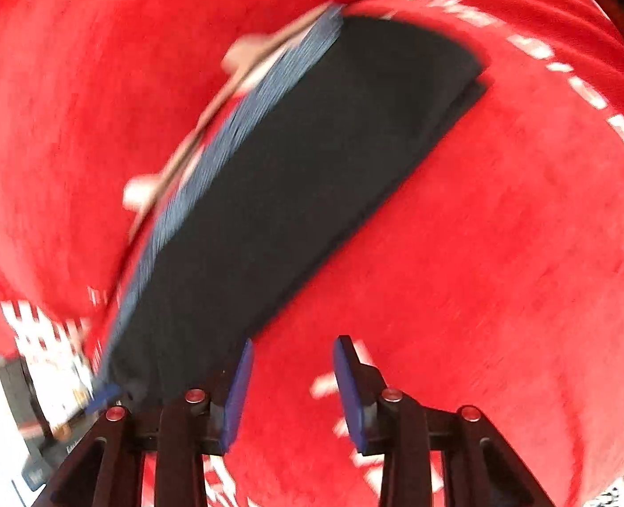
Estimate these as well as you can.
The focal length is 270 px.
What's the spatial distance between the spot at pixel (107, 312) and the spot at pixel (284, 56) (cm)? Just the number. 54.4
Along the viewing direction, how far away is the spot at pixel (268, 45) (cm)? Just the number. 21.4
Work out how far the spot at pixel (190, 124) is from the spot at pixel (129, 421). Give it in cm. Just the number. 28.0
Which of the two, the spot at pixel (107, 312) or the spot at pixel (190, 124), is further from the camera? spot at pixel (107, 312)
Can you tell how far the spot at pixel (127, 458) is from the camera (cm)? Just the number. 4.4
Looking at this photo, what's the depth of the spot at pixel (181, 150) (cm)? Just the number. 26.7
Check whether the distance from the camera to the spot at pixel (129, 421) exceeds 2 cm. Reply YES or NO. YES.
